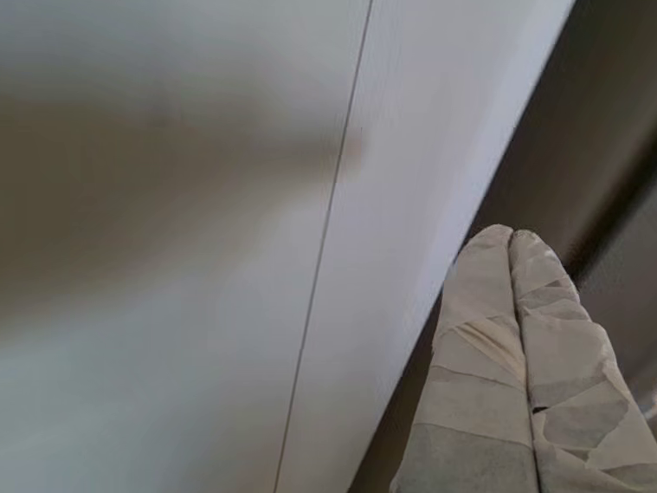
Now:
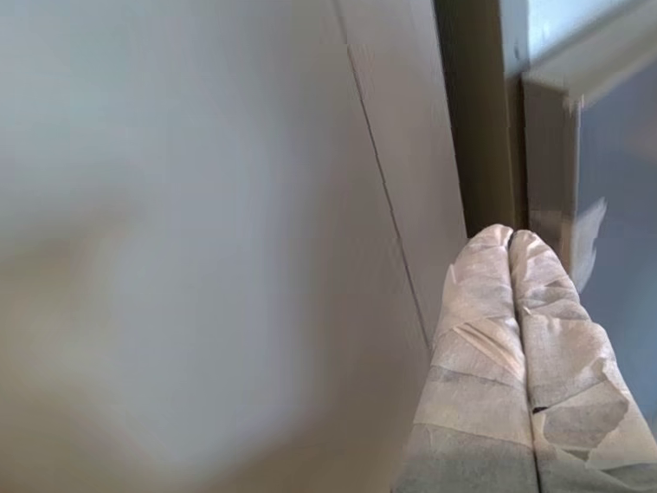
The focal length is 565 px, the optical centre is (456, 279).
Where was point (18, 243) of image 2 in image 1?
out of view
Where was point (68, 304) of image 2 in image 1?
out of view
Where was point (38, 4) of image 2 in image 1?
out of view
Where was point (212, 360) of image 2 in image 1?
out of view
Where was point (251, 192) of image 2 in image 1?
out of view
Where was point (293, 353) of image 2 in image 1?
out of view
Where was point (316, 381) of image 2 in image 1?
out of view
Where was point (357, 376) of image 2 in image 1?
out of view
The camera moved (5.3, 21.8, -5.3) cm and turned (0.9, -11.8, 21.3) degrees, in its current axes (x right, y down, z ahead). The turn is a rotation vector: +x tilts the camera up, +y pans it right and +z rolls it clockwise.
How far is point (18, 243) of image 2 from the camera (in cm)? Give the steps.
In image 1: out of view, so can't triangulate
Depth by eye ≈ 22.0 cm
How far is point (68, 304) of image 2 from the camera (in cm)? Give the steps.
In image 1: out of view, so can't triangulate
Depth by eye ≈ 24.5 cm
